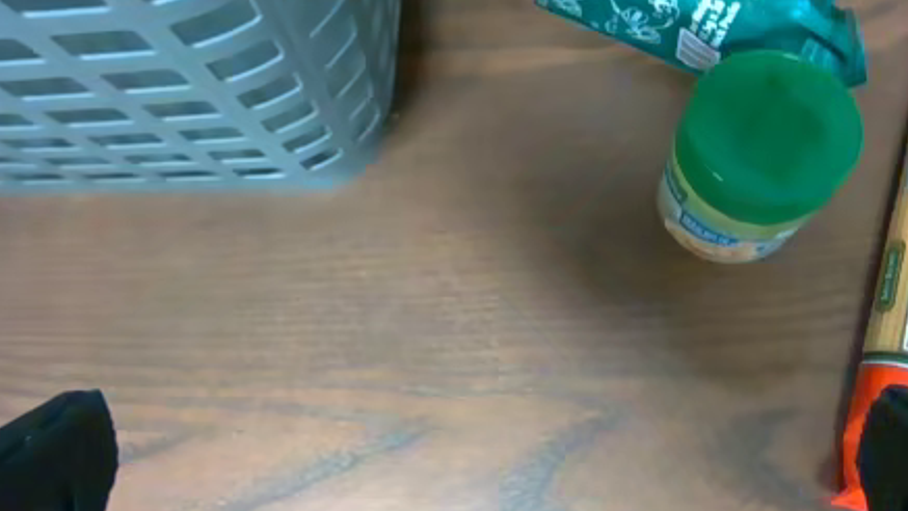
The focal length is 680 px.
Query: How wide should I open the fingers to get around the green-lidded jar @ (769,142)? Round it. Say it as you would aloud.
Result: six centimetres
Query: distance camera the green-lidded jar @ (769,142)
Round it. Say it as you would aloud.
Result: twenty-five centimetres
Query: From the image, estimate how long the green-lidded jar @ (769,142) really is. Round it. Say it as you would aloud.
Result: nine centimetres
